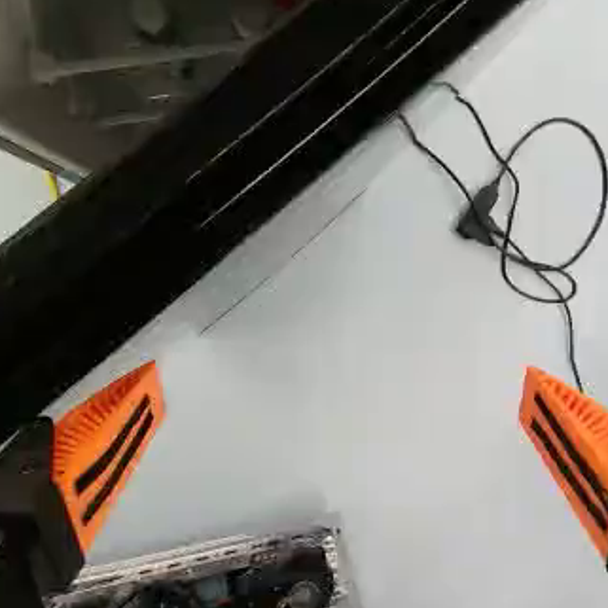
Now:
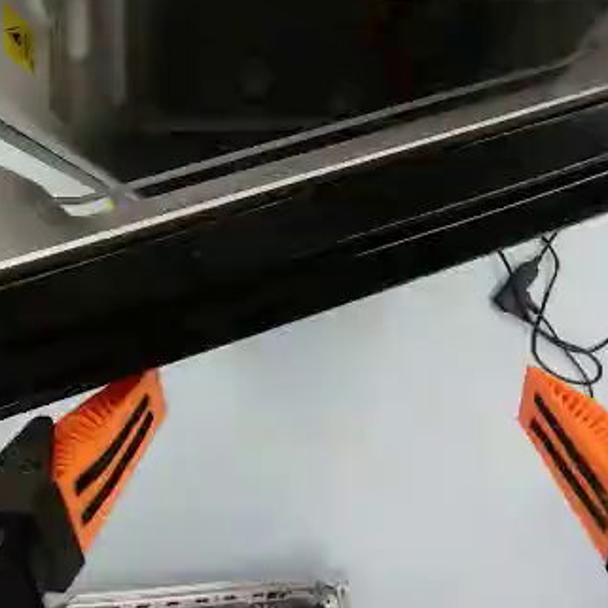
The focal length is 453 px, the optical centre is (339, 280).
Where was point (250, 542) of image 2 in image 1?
[245, 498]
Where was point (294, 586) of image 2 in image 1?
[293, 533]
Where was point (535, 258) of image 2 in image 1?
[493, 181]
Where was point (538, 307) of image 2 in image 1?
[504, 231]
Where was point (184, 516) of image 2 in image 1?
[176, 481]
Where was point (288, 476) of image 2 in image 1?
[274, 430]
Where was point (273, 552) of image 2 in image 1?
[269, 504]
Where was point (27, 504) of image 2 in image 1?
on the gripper
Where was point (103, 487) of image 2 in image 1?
on the gripper
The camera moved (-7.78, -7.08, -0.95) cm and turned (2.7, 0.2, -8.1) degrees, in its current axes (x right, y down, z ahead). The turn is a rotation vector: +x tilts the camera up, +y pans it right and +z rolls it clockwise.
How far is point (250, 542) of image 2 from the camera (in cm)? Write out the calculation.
Same point in image 1: (245, 498)
Lens distortion: small
Without the rotation = (245, 498) rotated by (-2.7, -0.2, 8.1) degrees = (209, 509)
Shift in x = 209 - 250 = -41 px
Pixels from centre = 209 - 339 = -130 px
Depth = (focal length · move right - pixels from centre · move ahead) / shift = (453 · (-7.78) - (-130) · (-0.95)) / (-41) = (-3524.34 - 123.5) / (-41) = -3647.84 / (-41) = 89.0 cm
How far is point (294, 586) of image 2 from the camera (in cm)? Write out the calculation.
Same point in image 1: (293, 533)
Lens distortion: small
Without the rotation = (293, 533) rotated by (-2.7, -0.2, 8.1) degrees = (252, 552)
Shift in x = 252 - 294 = -42 px
Pixels from centre = 252 - 339 = -87 px
Depth = (focal length · move right - pixels from centre · move ahead) / shift = (453 · (-7.78) - (-87) · (-0.95)) / (-42) = (-3524.34 - 82.65) / (-42) = -3606.99 / (-42) = 85.9 cm
